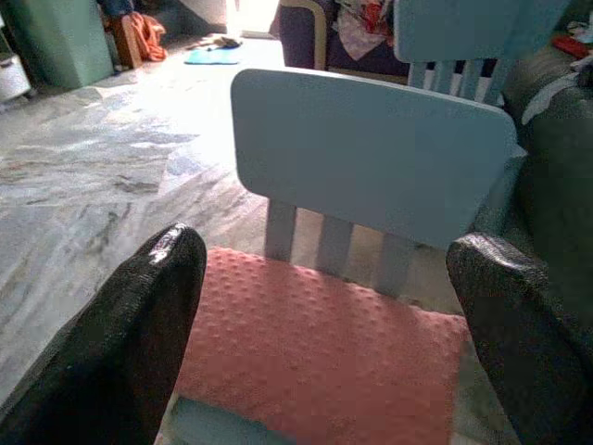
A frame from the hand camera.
estimated 3D distance, point 525,368 to point 343,392: 407 mm
distance from point 219,254 to point 325,350: 259 mm
true distance point 496,76 to point 333,95: 979 mm
camera-to-point 471,255 distance: 92 mm
camera depth of point 333,95: 478 mm
viewer distance to point 325,350: 474 mm
camera-to-point 343,392 distance: 442 mm
